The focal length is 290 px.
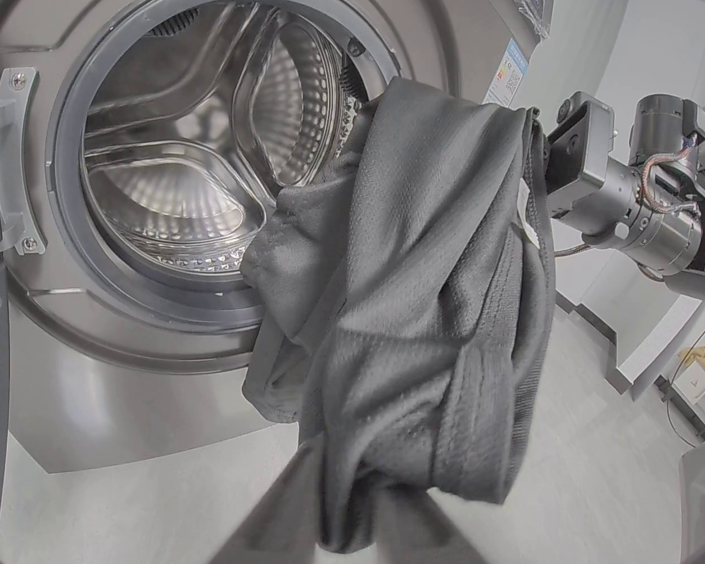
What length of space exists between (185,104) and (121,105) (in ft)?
0.324

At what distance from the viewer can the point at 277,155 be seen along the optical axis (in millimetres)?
517

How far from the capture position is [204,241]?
0.494 metres

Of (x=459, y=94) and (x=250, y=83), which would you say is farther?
(x=250, y=83)

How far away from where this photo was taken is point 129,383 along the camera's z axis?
0.846ft

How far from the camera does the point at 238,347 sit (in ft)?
1.090

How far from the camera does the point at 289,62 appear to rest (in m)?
0.429

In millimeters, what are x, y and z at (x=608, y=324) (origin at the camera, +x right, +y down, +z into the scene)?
(2199, 354, 2018)

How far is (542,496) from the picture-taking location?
0.576 metres

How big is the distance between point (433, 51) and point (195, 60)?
1.105 ft

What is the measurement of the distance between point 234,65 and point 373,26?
292 mm

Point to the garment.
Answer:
(431, 308)

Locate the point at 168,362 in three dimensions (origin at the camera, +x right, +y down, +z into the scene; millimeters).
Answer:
(-202, 89, 280)

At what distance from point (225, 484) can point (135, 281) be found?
38.3 cm

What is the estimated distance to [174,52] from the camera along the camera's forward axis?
0.308 metres

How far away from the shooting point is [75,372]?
0.209m

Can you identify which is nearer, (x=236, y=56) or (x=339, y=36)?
(x=339, y=36)

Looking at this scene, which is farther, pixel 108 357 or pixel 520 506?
pixel 520 506
